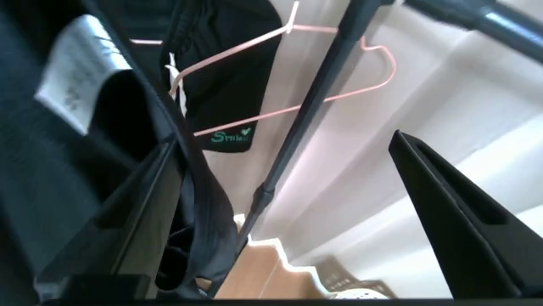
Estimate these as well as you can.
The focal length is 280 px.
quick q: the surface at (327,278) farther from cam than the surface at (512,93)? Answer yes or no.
yes
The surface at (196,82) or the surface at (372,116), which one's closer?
The surface at (196,82) is the nearer one.
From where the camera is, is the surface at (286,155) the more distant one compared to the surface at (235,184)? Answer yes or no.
no
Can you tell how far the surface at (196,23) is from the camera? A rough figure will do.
Roughly 37 centimetres from the viewpoint.
